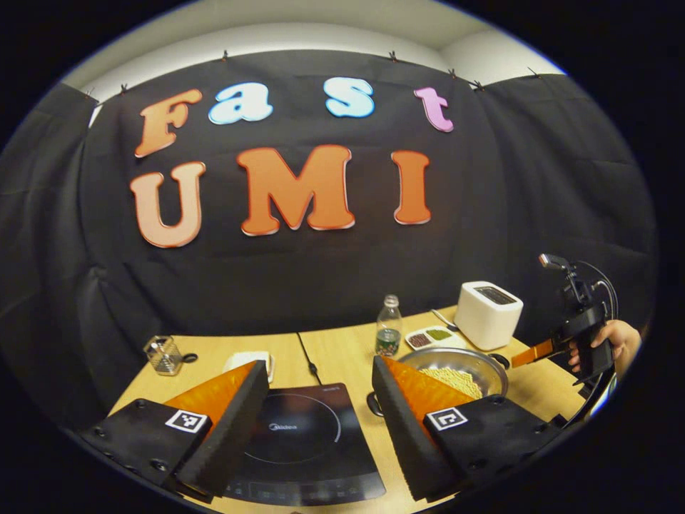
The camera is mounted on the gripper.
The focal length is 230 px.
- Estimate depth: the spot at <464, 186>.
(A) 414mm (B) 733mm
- (B) 733mm
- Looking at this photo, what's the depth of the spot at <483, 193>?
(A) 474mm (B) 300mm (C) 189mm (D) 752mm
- (D) 752mm
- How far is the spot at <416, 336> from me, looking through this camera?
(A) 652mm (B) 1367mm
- (A) 652mm
